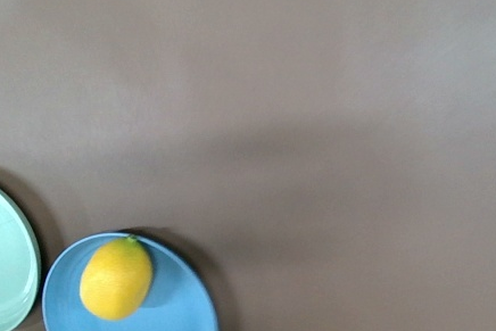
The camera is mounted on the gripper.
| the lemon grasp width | 6.2 centimetres |
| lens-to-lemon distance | 41.7 centimetres |
